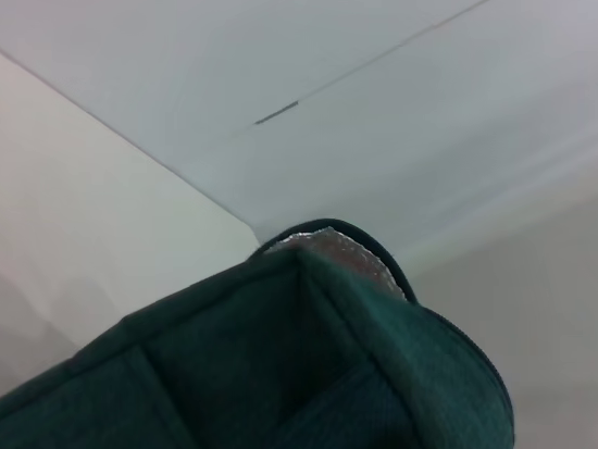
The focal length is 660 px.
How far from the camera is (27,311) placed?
33.8 centimetres

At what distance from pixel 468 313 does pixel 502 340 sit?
0.09m

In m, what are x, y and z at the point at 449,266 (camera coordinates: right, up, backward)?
(0.345, -0.098, -1.527)

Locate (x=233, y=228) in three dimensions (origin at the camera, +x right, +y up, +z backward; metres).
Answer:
(-0.080, -0.005, -0.804)

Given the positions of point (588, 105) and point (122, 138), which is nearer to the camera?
point (122, 138)

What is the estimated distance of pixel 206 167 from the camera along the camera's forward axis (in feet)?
2.25

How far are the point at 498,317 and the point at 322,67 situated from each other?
1.06 meters

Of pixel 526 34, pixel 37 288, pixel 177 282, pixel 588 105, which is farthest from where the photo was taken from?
pixel 588 105

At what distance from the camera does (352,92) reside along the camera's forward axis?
0.66 m

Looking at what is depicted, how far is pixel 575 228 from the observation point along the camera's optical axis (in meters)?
1.49

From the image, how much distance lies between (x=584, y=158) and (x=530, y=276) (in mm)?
400

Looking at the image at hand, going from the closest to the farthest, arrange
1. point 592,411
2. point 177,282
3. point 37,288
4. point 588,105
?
point 37,288 → point 177,282 → point 588,105 → point 592,411

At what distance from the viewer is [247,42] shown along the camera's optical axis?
0.52m

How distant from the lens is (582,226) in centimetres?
148.4

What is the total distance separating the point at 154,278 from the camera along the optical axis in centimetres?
51.3

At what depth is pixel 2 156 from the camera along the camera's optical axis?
1.240 ft

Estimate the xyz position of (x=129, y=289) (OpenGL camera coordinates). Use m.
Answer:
(-0.118, -0.046, -0.462)

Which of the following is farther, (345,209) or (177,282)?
(345,209)

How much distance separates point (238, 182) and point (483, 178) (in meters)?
0.48

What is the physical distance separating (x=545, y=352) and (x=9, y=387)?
4.485 ft

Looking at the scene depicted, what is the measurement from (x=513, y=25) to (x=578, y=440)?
1.10 m

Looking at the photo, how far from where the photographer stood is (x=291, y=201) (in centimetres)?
85.7

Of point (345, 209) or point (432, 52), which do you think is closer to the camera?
point (432, 52)
